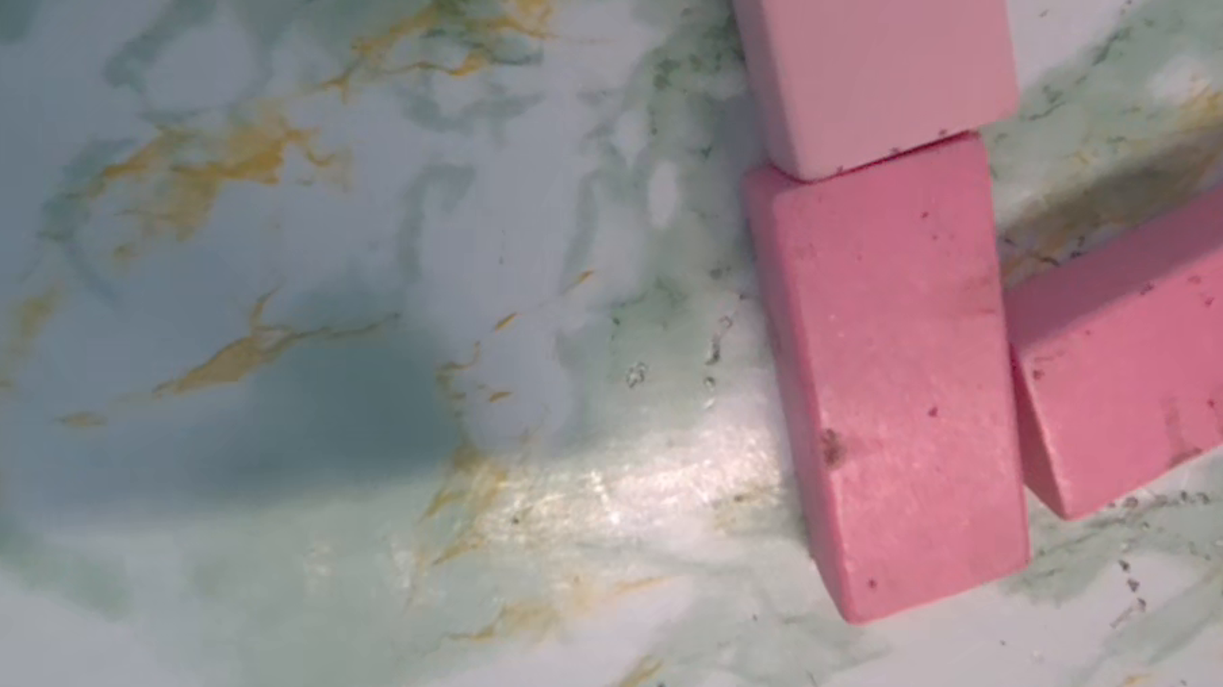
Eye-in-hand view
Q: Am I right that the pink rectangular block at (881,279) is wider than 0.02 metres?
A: Yep
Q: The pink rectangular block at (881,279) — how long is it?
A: 0.061 metres
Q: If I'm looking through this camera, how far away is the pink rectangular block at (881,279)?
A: 0.116 metres
